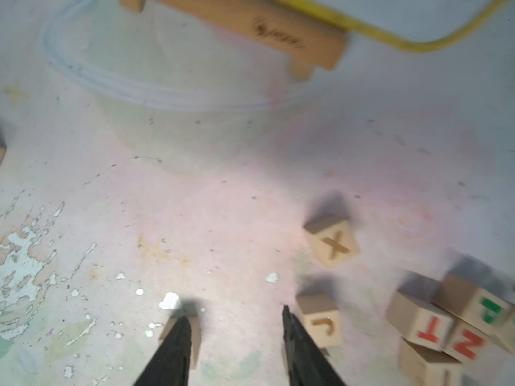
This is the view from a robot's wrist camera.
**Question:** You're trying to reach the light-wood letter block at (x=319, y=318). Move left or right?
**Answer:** right

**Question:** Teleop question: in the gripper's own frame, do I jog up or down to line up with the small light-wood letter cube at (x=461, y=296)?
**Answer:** down

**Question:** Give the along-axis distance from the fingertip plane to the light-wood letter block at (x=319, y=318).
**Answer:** approximately 2.3 inches

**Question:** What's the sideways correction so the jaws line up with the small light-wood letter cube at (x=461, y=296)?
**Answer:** right by 7.8 inches

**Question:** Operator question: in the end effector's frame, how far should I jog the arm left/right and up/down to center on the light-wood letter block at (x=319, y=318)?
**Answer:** right by 2.8 inches, down by 2.9 inches

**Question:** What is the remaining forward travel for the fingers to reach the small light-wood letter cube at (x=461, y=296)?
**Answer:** approximately 2.8 inches

